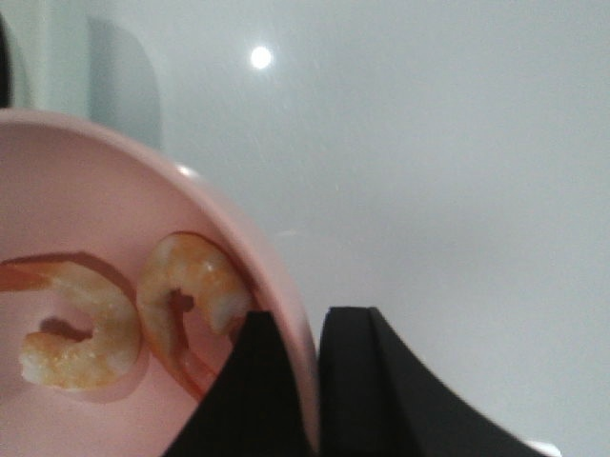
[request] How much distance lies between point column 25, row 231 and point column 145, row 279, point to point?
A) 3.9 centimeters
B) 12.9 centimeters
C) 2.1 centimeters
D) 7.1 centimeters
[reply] A
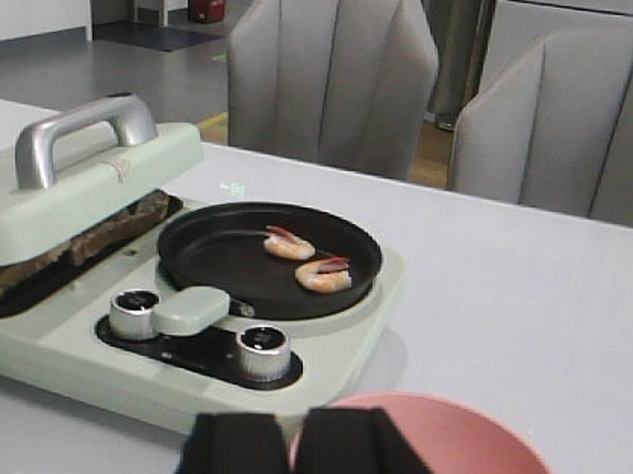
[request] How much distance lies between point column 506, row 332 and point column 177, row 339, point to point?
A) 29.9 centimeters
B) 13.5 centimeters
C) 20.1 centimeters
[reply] A
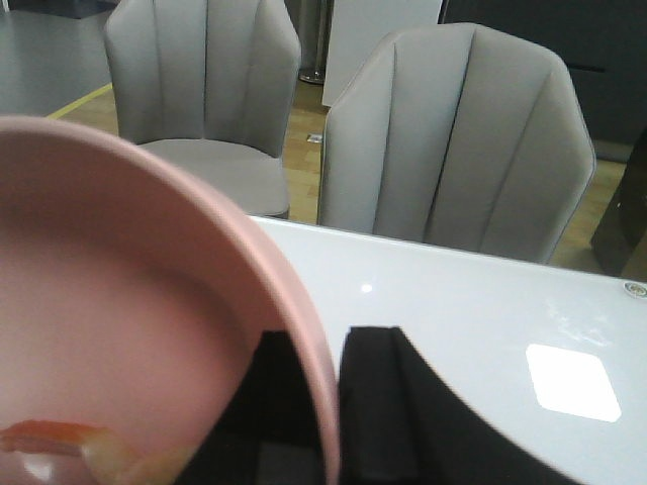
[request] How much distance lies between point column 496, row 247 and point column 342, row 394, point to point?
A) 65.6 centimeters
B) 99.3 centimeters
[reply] B
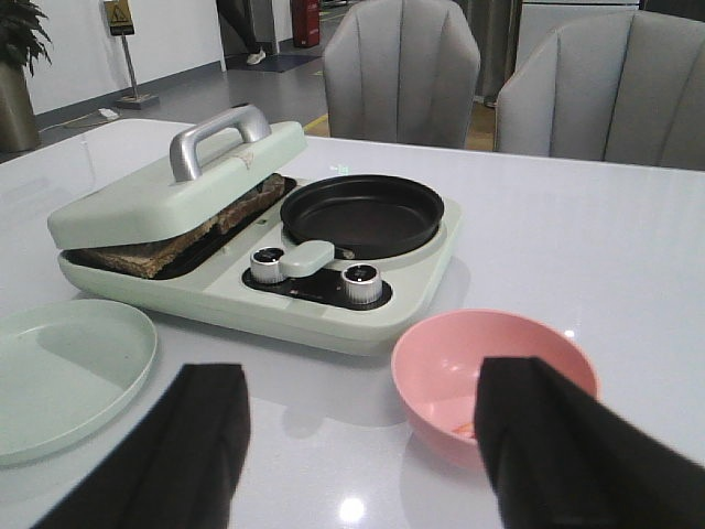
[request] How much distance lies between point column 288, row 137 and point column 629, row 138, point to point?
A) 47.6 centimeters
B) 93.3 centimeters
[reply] B
